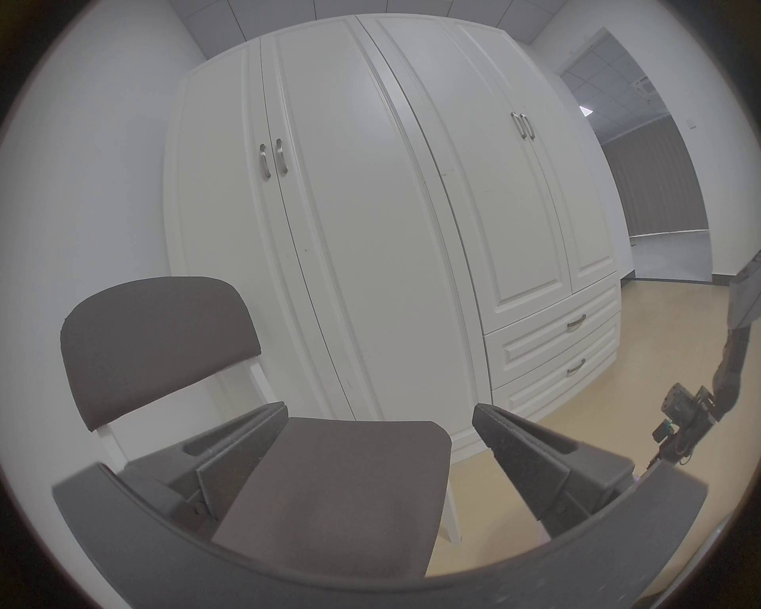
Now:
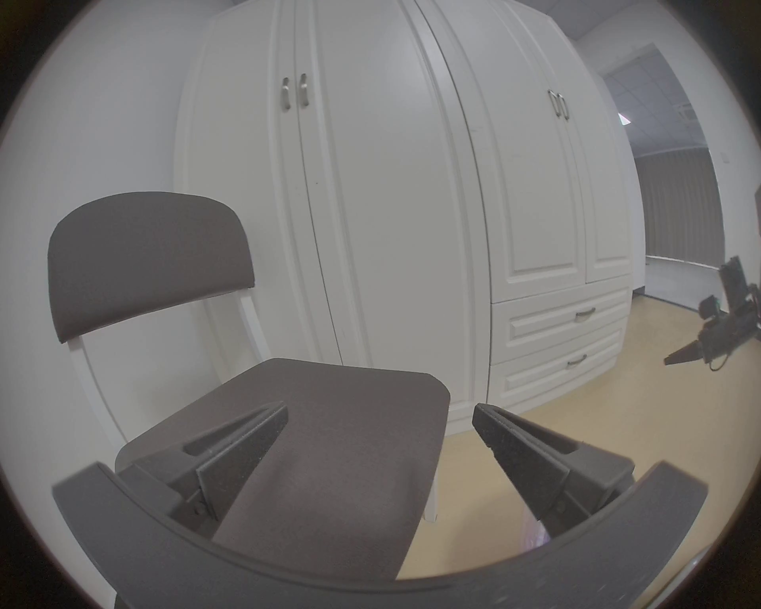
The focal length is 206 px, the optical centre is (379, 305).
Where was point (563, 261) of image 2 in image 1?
[546, 279]
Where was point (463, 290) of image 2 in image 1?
[455, 329]
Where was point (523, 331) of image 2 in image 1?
[518, 353]
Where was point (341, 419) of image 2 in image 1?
[360, 474]
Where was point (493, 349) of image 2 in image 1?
[492, 376]
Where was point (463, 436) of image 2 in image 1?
[477, 458]
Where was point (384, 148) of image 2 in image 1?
[362, 208]
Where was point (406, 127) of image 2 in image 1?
[380, 183]
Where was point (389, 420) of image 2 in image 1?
[400, 471]
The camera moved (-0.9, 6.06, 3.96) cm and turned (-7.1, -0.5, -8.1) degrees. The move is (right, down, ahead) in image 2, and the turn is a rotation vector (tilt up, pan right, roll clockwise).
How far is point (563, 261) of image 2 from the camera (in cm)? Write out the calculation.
Same point in image 1: (546, 279)
Lens distortion: too large to triangulate
Depth ≈ 47.2 cm
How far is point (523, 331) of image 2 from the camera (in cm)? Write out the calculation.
Same point in image 1: (518, 353)
Lens distortion: too large to triangulate
Depth ≈ 51.2 cm
